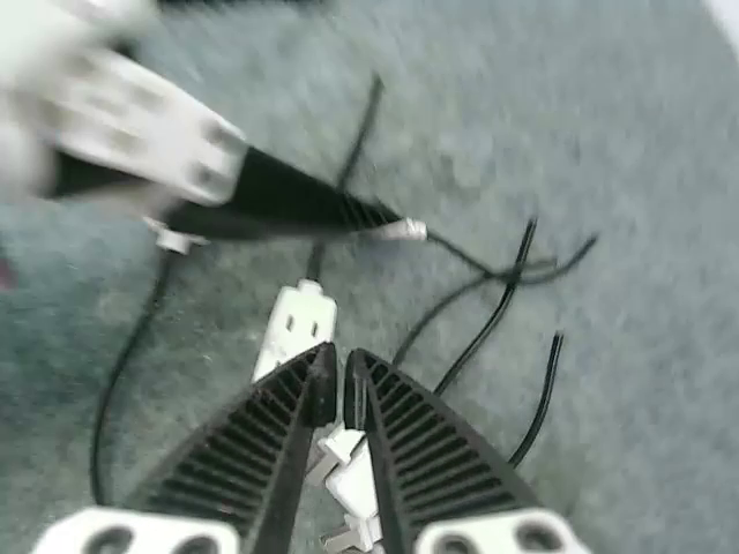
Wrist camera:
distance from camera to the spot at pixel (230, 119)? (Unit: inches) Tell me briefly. Approximately 10.8 inches.
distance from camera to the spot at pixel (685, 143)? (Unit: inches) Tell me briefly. Approximately 13.5 inches.
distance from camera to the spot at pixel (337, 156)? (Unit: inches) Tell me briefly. Approximately 11.2 inches.
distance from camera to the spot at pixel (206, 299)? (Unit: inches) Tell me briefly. Approximately 9.9 inches.
